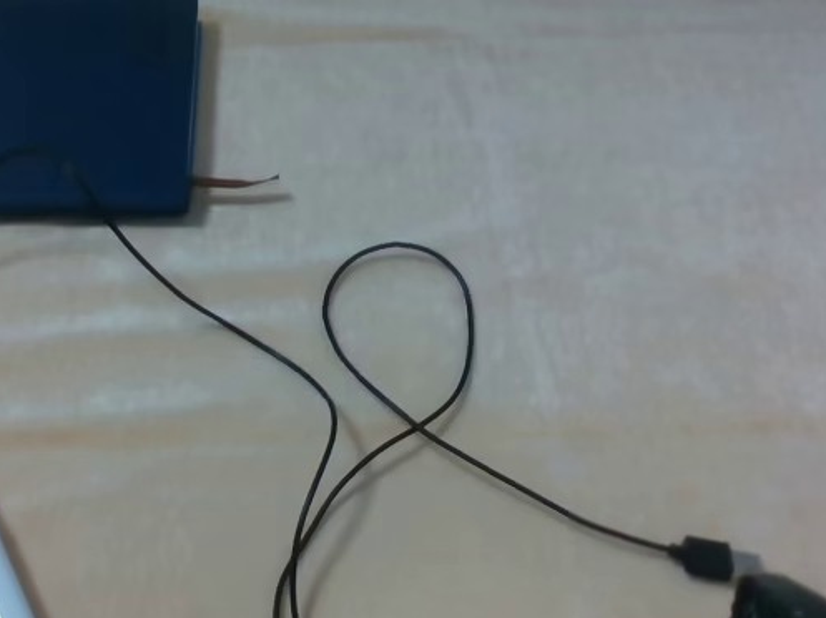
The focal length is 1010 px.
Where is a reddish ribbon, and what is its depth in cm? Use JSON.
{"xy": [238, 183], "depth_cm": 49.6}
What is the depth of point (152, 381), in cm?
44.1
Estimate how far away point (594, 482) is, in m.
0.418
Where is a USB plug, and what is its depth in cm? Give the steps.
Pixel: (705, 557)
Edge pixels: (669, 554), (761, 568)
Size in pixels = sqrt((761 - 669)**2 + (568 - 554)**2) = 93 px
True size ~ 3.7 cm
Depth = focal length * true size / size in pixels = 1010 * 3.7 / 93 = 40.2 cm
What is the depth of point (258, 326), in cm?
45.8
